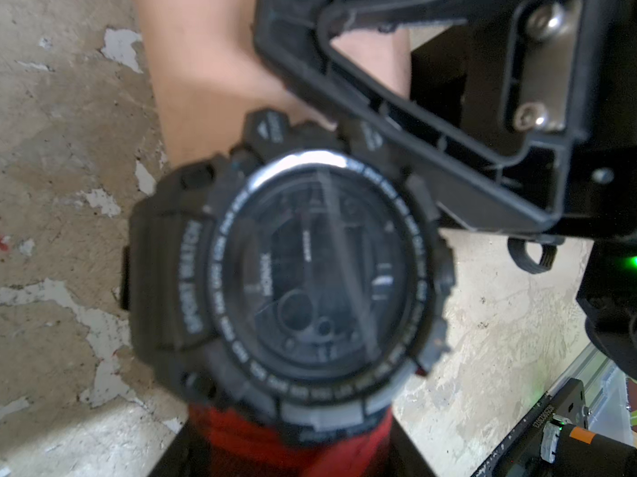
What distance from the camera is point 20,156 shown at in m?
0.104

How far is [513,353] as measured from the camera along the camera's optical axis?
32.3 cm

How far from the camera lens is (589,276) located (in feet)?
0.584

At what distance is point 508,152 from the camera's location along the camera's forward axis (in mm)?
73

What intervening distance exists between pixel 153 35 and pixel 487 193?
0.271 ft

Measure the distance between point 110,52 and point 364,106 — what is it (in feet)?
0.402

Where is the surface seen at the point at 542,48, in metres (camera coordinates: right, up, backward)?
(0.051, 0.041, -0.075)

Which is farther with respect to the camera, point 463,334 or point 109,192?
point 463,334

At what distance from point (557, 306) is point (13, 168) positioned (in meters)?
0.502

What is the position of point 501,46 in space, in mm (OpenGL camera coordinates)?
(45, 44, -79)

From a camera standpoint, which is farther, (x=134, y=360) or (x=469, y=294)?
(x=469, y=294)

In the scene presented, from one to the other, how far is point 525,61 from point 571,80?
0.011 metres

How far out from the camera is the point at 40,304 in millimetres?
106

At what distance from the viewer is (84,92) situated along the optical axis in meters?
0.116

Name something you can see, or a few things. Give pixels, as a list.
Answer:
- black watch (310, 279)

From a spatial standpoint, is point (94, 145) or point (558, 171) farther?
point (94, 145)

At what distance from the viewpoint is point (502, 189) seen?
0.070 metres

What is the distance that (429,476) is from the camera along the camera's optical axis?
62 millimetres
